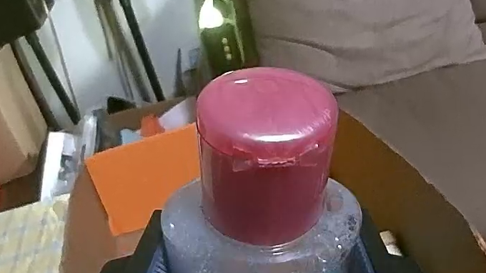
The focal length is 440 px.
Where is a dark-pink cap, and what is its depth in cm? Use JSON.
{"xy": [268, 124], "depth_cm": 7.5}
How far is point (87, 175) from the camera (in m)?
0.386
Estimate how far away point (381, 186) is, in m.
0.343
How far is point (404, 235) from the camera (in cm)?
31.4
